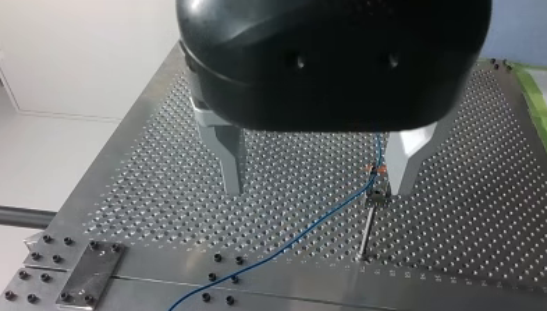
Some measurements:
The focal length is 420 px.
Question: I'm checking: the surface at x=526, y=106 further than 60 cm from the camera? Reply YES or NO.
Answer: YES.

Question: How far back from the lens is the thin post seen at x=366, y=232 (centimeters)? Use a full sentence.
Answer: Along the camera's viewing axis, the thin post seen at x=366, y=232 is 55.0 cm out.

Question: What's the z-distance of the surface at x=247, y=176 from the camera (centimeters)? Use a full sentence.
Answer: Seen from the camera, the surface at x=247, y=176 lies at a depth of 70.6 cm.

